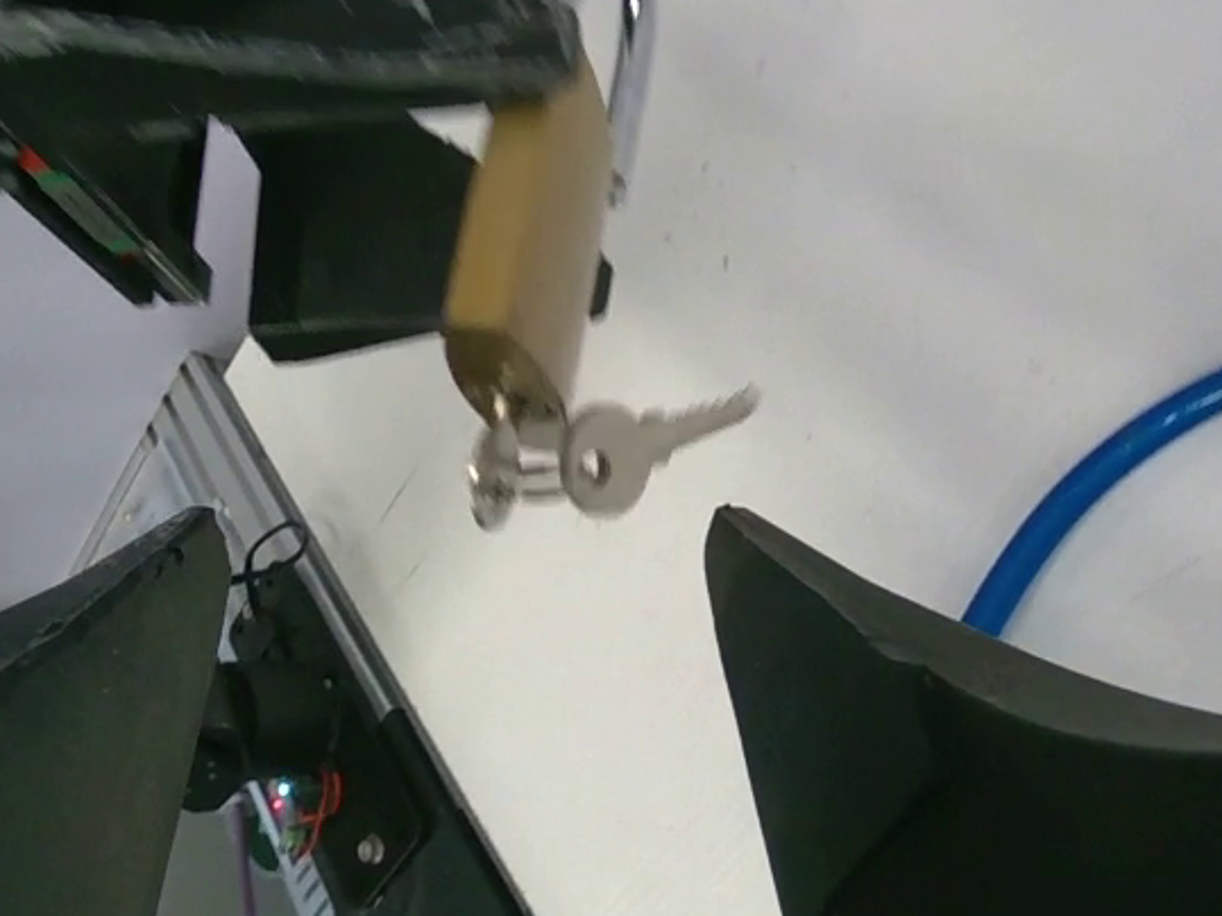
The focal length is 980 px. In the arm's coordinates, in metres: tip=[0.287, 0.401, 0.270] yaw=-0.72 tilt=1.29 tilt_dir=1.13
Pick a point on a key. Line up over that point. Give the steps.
Key: pixel (620, 443)
Spot straight below the gripper: (992, 628)
Offset right in the picture ≈ 0.024 m, ignoring height (the point only appears left of the landing spot because of the viewpoint)
Offset up in the picture ≈ 0.010 m
Picture right, in the arm's axes = (cos(yaw), sin(yaw)) = (cos(-0.72), sin(-0.72)) = (0.752, -0.659)
Picture up, in the arm's axes = (-sin(yaw), cos(yaw)) = (0.659, 0.752)
Move = offset right × picture right + offset up × picture up = 0.024 × (0.752, -0.659) + 0.010 × (0.659, 0.752) = (0.025, -0.008) m
Goal = tip + move = (0.287, 0.401) + (0.025, -0.008) = (0.312, 0.393) m
Distance to move = √(0.025² + (-0.008)²) = 0.026 m
Lined up before the move (within 0.02 m)? 0.026 ≥ 0.02, so no
